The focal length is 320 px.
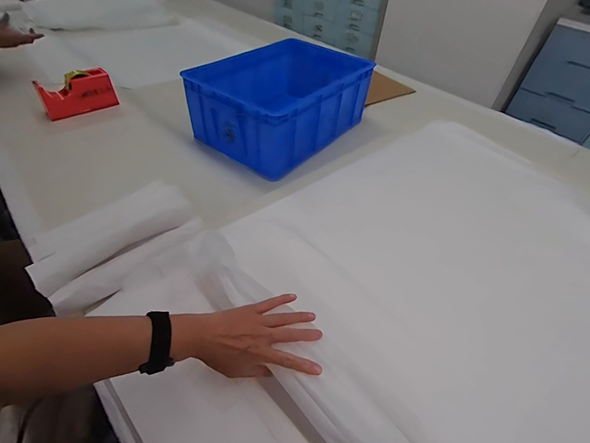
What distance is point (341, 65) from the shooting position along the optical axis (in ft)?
3.771

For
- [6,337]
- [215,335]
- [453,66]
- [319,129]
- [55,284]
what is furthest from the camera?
[453,66]

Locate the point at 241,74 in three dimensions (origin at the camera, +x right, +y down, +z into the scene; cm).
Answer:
(-17.1, -47.0, 103.5)

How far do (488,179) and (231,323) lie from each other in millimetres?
761

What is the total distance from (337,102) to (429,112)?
709 millimetres

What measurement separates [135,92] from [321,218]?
823 mm

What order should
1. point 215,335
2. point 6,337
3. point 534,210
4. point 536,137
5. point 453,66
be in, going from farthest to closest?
point 453,66
point 536,137
point 534,210
point 215,335
point 6,337

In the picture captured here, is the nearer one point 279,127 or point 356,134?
point 279,127

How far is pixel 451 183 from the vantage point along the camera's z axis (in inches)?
34.26

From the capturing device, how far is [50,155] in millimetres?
1005

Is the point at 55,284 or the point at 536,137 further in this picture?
the point at 536,137

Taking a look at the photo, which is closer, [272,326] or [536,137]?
[272,326]

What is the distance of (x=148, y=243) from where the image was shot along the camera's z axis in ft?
1.977

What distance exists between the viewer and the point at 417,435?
418mm

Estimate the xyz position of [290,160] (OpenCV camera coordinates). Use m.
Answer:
(-0.011, -0.166, 0.882)

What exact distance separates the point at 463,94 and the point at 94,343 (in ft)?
7.560

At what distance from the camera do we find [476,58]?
188.9 cm

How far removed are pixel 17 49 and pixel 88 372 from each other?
126.4 centimetres

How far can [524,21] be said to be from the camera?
1634 millimetres

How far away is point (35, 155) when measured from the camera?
3.232 ft

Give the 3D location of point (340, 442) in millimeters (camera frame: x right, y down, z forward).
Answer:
(62, 301, 441)

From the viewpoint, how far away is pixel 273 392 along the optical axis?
1.539ft

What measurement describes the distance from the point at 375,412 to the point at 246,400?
18.1 centimetres
